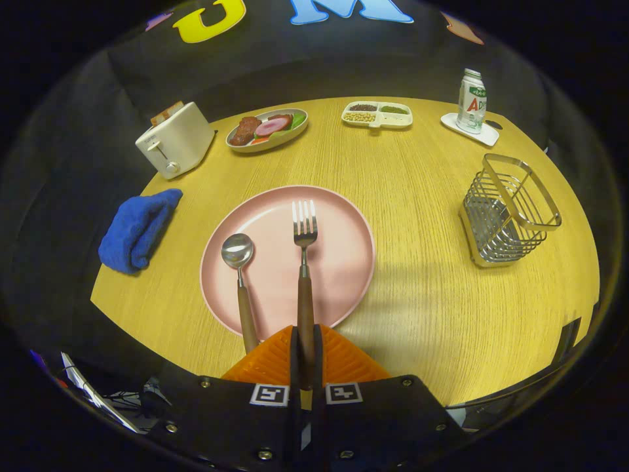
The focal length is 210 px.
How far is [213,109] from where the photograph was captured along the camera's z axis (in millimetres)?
554

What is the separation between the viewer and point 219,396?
0.050 meters

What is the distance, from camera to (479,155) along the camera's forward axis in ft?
0.856

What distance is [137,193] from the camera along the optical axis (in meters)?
0.643
